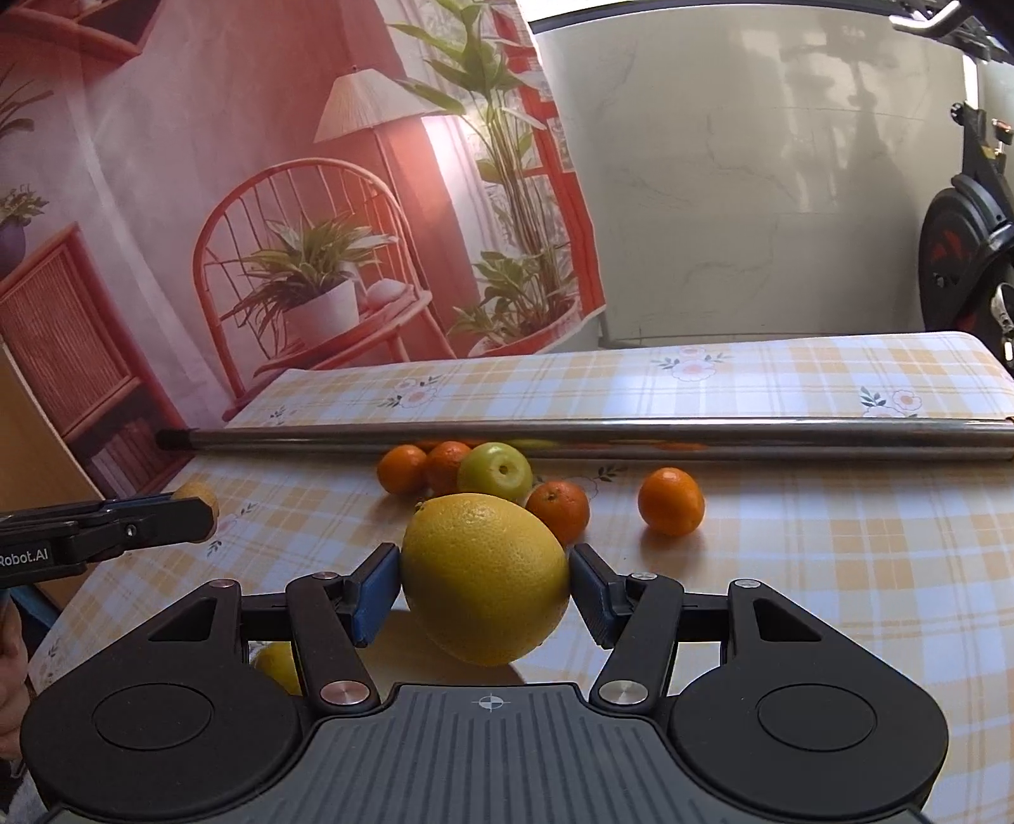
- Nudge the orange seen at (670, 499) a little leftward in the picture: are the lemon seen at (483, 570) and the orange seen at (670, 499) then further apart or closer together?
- Closer together
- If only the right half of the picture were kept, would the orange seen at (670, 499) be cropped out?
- No
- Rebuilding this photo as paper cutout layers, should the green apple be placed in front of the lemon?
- No
